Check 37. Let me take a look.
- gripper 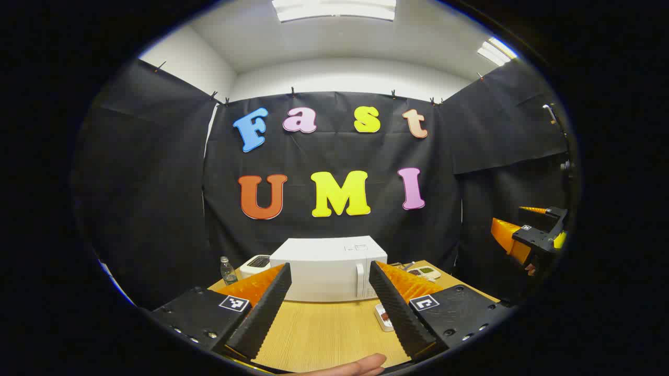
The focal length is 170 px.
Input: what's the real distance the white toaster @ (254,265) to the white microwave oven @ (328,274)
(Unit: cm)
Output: 29.6 cm.
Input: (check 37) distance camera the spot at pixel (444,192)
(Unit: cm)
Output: 90.3 cm.
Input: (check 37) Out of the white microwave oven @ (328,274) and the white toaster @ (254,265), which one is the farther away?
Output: The white toaster.
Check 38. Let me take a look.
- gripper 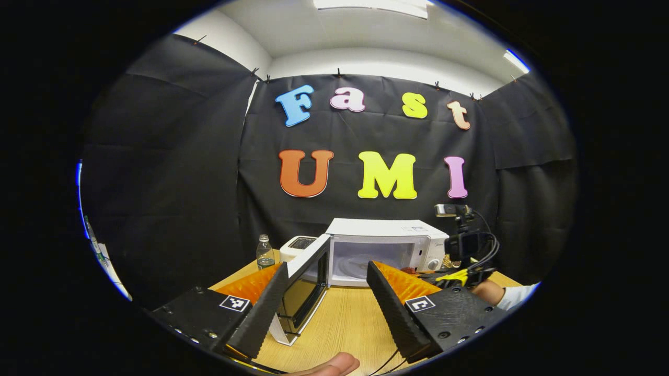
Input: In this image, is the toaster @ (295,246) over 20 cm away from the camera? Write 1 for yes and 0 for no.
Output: 1
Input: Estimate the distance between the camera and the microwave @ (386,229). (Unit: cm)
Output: 50.9 cm.
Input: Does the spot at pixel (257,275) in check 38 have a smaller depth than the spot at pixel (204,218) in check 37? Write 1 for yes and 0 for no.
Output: 1
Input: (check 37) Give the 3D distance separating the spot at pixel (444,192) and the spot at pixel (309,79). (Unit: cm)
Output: 139.6 cm.
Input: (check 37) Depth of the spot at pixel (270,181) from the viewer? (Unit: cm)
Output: 90.1 cm.
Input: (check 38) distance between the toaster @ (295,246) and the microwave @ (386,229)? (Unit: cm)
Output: 30.9 cm.
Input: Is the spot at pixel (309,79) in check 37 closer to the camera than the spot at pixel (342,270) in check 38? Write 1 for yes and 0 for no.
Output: 0
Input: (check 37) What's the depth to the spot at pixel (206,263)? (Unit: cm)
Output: 69.7 cm.
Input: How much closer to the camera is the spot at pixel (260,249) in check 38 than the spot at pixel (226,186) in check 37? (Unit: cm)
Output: 39.7 cm.
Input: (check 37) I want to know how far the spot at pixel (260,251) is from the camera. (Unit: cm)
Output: 83.3 cm.
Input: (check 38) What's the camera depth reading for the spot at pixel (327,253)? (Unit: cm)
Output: 44.0 cm.
